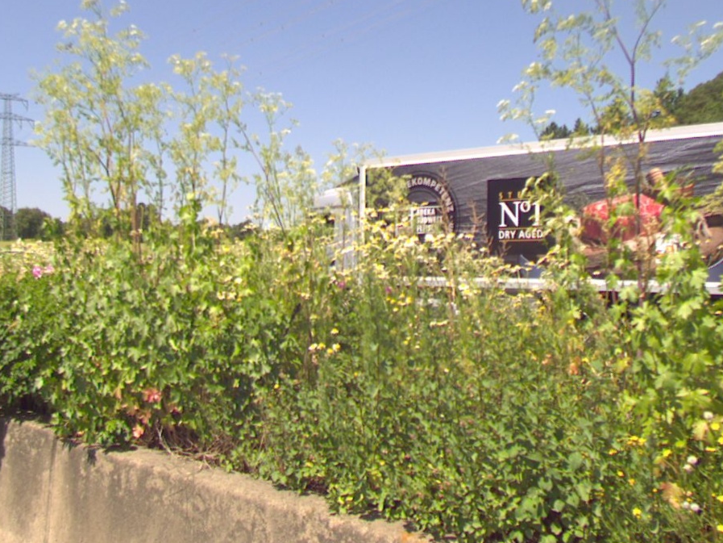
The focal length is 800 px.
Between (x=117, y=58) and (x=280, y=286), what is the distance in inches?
46.5

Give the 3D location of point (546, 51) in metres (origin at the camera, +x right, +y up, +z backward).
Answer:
(0.61, 0.71, -2.66)

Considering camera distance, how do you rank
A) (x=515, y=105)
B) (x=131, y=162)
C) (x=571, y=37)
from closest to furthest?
(x=571, y=37) < (x=515, y=105) < (x=131, y=162)

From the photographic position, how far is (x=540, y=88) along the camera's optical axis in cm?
270

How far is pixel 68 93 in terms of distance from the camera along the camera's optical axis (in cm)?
332

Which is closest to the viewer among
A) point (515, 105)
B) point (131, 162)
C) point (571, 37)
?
point (571, 37)

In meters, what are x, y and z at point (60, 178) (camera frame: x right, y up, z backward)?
(-1.28, 0.38, -3.33)

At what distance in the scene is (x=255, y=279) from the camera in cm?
290

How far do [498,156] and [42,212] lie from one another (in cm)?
1309

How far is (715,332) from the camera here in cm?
308

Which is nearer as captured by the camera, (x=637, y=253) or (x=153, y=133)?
(x=637, y=253)

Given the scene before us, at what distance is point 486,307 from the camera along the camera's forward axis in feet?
9.25

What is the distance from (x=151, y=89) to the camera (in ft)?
11.6

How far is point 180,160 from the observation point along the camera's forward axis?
3.58m

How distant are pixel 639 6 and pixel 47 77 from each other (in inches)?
92.5

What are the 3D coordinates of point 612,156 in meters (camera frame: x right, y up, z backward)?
(0.77, 0.35, -2.53)

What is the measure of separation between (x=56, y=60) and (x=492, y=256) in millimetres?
1954

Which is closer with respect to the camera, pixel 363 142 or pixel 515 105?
pixel 515 105

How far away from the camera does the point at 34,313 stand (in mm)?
3410

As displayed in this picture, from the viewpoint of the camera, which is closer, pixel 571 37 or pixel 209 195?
pixel 571 37

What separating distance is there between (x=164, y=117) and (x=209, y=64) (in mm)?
345

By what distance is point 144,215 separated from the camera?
3.56 meters

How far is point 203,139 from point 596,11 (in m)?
1.74
